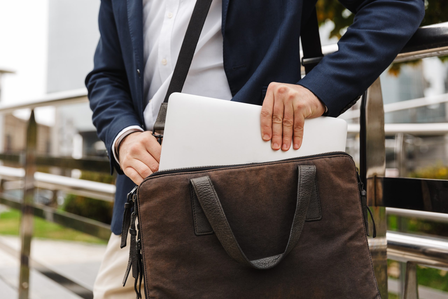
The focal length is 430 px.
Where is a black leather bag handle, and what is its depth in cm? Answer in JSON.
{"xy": [226, 229], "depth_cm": 68.1}
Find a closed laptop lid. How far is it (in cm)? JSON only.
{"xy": [234, 134], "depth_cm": 72.3}
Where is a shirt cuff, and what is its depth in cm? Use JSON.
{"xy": [118, 136], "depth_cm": 88.0}
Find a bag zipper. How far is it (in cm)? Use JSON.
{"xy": [247, 164], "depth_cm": 72.7}
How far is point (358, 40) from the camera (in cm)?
77.3
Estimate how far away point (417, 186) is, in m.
0.853
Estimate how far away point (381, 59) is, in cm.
77.5
